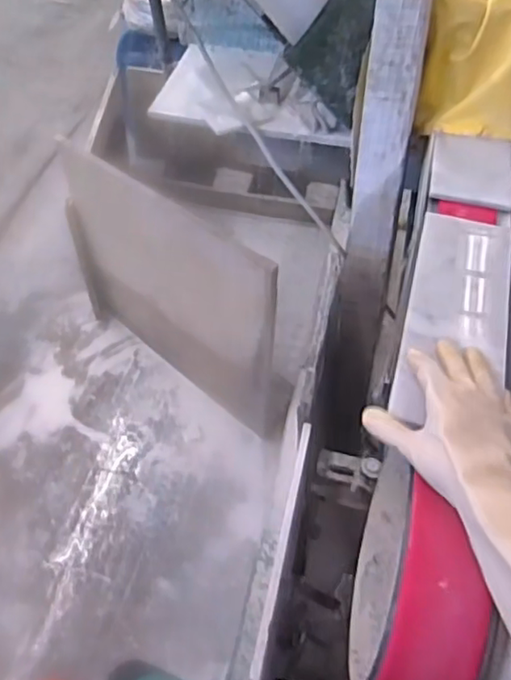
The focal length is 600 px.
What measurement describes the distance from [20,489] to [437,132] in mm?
1078

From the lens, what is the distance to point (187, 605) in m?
1.19

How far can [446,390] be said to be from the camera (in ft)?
1.88

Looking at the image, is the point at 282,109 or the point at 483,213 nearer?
the point at 483,213

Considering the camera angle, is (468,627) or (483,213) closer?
(468,627)

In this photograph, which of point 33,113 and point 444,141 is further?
point 33,113

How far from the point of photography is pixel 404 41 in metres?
0.79

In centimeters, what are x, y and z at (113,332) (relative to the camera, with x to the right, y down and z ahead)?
(-38.3, -2.5, 154.5)

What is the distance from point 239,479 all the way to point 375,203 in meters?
0.68

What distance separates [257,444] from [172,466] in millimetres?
198

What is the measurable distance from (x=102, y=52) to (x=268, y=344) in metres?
1.75

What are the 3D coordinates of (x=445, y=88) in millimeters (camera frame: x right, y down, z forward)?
(262, -361, 863)

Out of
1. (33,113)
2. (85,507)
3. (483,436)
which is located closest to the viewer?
(483,436)

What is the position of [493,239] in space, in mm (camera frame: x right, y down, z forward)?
(273, -123, 743)

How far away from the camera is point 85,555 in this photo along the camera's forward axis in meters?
1.24

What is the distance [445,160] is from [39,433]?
1.03 metres

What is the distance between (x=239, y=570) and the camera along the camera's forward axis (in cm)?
121.1

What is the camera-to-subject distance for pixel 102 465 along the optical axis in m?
1.34

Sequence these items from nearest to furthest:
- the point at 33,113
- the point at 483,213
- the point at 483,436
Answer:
the point at 483,436
the point at 483,213
the point at 33,113

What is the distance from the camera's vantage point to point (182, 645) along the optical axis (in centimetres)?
114.7

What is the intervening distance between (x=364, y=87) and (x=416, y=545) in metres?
0.61

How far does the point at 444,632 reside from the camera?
1.782 feet

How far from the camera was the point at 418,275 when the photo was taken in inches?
27.68
